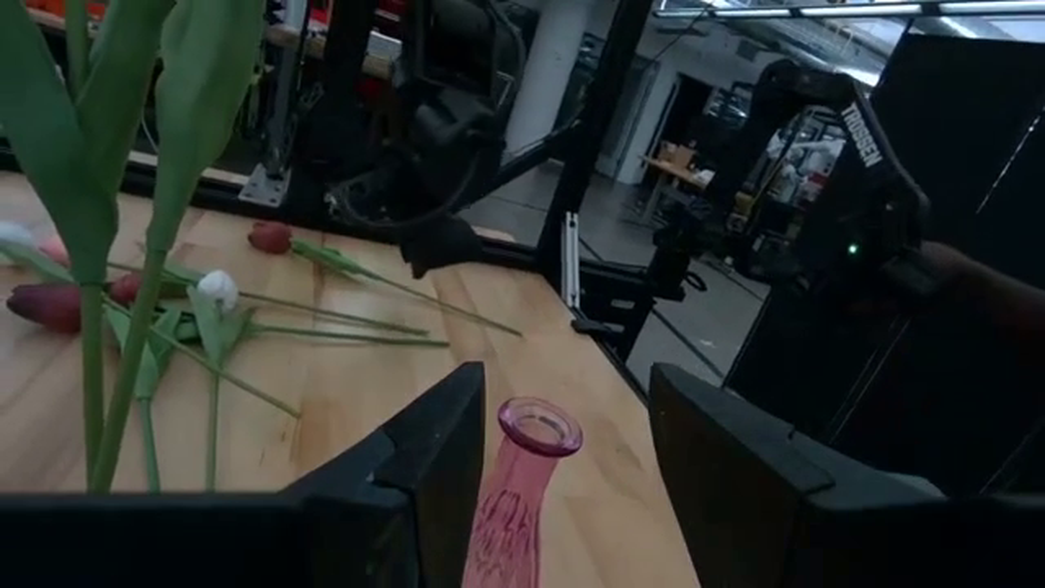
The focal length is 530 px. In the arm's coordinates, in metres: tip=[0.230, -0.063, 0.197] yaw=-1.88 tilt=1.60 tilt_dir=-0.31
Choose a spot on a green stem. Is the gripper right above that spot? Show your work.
Green stem: at (88, 291)
Going straight down, the gripper lands: below the picture
Error right in the picture ≈ -0.126 m
Error up in the picture ≈ 0.037 m
Picture right, in the arm's axes = (cos(yaw), sin(yaw)) = (cos(-1.88), sin(-1.88)) = (-0.304, -0.953)
Picture up, in the arm's axes = (-sin(yaw), cos(yaw)) = (0.953, -0.304)
Move = error right × picture right + error up × picture up = -0.126 × (-0.304, -0.953) + 0.037 × (0.953, -0.304) = (0.074, 0.109) m
New position = tip + move = (0.230, -0.063) + (0.074, 0.109) = (0.304, 0.046) m
Distance to move = √(0.074² + 0.109²) = 0.132 m
Lined up (within 0.02 m)? 0.132 ≥ 0.02, so no
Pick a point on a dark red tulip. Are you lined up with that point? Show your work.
Dark red tulip: at (44, 302)
Going straight down, the gripper lands: below the picture
Error right in the picture ≈ -0.312 m
Error up in the picture ≈ 0.249 m
Picture right, in the arm's axes = (cos(yaw), sin(yaw)) = (cos(-1.88), sin(-1.88)) = (-0.304, -0.953)
Picture up, in the arm's axes = (-sin(yaw), cos(yaw)) = (0.953, -0.304)
Move = error right × picture right + error up × picture up = -0.312 × (-0.304, -0.953) + 0.249 × (0.953, -0.304) = (0.332, 0.222) m
New position = tip + move = (0.230, -0.063) + (0.332, 0.222) = (0.562, 0.159) m
Distance to move = √(0.332² + 0.222²) = 0.399 m
Lined up (within 0.02 m)? 0.399 ≥ 0.02, so no
